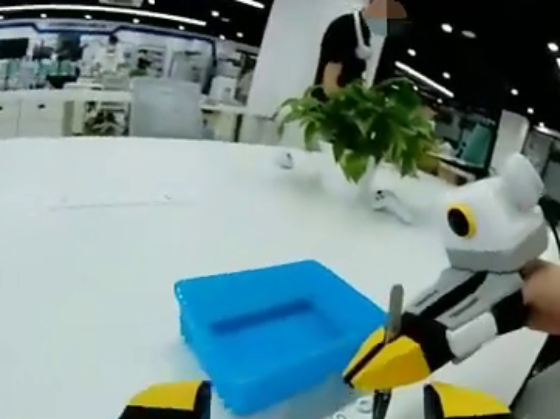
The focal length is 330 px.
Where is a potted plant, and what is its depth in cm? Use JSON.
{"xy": [365, 126], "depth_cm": 67.5}
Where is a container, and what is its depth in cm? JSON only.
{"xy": [274, 325], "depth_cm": 31.6}
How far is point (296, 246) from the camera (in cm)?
50.8
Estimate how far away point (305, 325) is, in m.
0.331
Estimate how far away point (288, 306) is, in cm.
34.7
